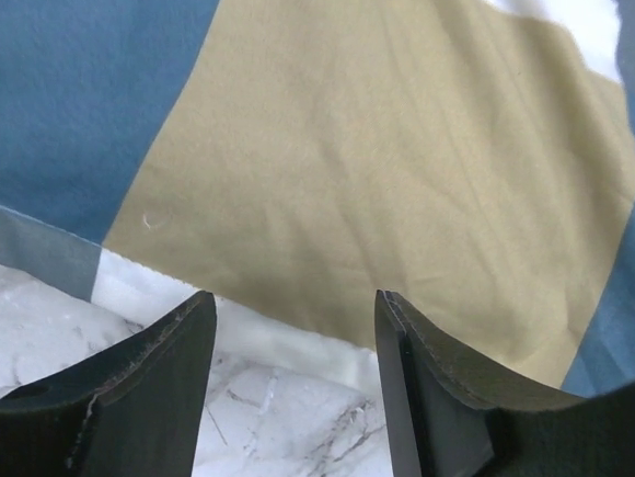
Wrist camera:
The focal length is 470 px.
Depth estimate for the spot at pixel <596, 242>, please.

203 millimetres

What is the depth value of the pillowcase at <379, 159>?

181 millimetres

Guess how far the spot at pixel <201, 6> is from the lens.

168 millimetres

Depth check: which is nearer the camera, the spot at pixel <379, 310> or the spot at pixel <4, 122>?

The spot at pixel <379, 310>

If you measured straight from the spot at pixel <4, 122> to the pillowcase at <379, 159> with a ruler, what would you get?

134 millimetres

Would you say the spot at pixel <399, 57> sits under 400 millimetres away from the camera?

Yep

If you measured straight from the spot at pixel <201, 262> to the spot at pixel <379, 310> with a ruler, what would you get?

79 millimetres

